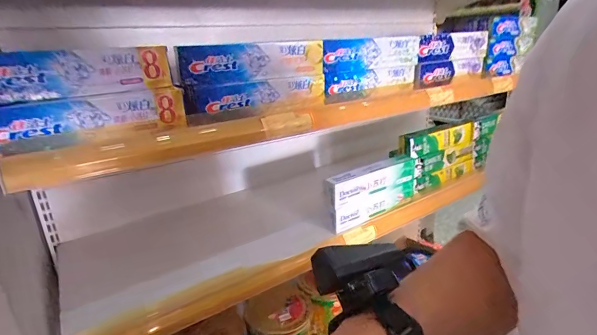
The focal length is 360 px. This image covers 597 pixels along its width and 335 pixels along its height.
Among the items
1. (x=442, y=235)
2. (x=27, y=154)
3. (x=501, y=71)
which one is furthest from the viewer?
(x=442, y=235)

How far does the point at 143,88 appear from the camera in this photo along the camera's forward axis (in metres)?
0.48

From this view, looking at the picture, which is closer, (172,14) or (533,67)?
(533,67)

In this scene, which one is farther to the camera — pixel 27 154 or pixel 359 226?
pixel 359 226

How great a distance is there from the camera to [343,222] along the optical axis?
29.26 inches

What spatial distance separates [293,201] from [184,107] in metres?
0.60

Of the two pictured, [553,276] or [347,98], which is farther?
[347,98]

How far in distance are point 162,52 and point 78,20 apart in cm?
23.8

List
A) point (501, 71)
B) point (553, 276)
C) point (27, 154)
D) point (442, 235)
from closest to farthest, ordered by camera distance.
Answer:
point (553, 276) < point (27, 154) < point (501, 71) < point (442, 235)

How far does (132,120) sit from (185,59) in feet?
0.40

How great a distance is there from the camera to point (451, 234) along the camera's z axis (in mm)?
2007

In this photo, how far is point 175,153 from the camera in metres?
0.49

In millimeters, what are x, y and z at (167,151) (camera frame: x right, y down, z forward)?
(-177, -21, 483)

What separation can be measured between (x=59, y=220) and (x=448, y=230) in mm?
1848

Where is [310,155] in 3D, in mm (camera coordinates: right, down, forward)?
(37, -37, 1095)

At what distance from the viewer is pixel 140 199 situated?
83.8 cm

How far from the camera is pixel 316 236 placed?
2.463 ft

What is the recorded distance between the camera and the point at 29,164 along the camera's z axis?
15.58 inches

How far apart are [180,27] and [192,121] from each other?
1.138 ft

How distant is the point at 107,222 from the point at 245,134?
478mm

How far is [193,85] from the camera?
1.727ft

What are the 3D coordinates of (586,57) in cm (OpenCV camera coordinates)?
(17.1, -6.6, 21.2)

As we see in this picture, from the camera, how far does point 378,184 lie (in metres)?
0.77
